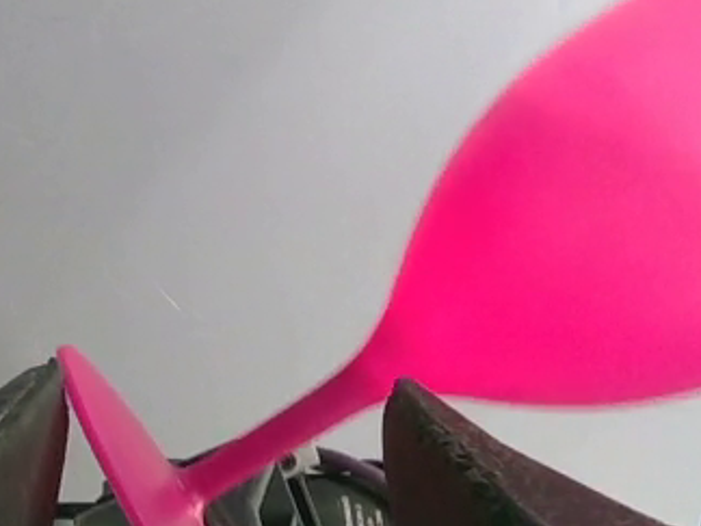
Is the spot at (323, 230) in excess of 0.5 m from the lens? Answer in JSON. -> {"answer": true}
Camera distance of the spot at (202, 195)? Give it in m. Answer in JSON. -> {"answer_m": 0.717}
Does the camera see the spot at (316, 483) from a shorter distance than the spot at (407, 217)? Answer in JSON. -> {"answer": true}
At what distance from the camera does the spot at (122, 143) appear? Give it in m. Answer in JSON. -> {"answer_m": 0.691}
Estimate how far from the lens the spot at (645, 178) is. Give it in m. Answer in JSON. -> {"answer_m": 0.160}
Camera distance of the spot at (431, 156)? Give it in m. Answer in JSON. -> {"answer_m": 0.739}
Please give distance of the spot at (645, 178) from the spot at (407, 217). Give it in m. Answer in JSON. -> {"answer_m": 0.596}
